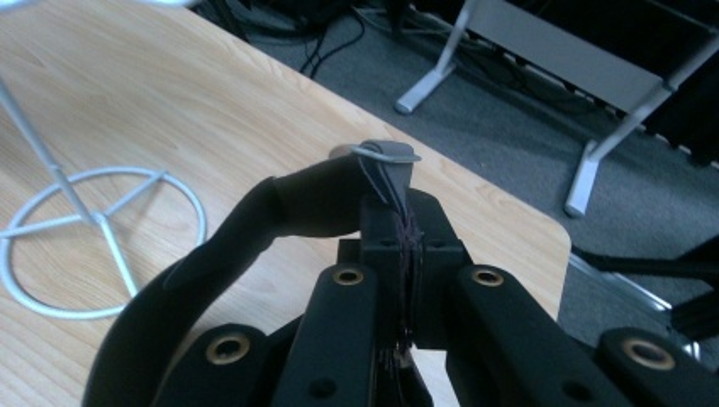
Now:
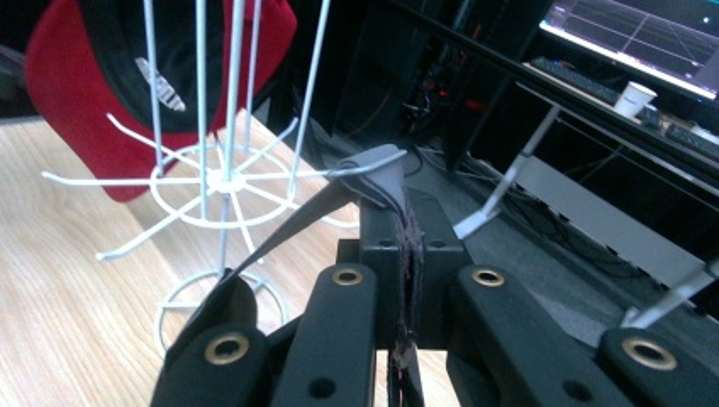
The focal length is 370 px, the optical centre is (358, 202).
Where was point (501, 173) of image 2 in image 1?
[450, 24]
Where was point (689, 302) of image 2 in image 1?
[641, 126]
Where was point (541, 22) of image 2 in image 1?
out of view
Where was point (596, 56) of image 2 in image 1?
out of view
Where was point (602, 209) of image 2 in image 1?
[562, 40]
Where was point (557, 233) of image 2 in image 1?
[514, 80]
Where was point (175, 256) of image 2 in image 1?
[18, 166]
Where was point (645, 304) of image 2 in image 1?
[602, 135]
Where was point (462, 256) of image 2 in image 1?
on the gripper
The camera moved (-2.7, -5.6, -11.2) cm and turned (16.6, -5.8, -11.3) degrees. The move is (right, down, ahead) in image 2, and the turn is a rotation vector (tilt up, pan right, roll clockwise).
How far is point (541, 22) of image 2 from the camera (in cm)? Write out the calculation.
Match in image 1: out of view, so can't triangulate
Depth by eye ≈ 134.1 cm
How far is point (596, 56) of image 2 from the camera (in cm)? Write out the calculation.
Match in image 1: out of view, so can't triangulate
Depth by eye ≈ 129.4 cm
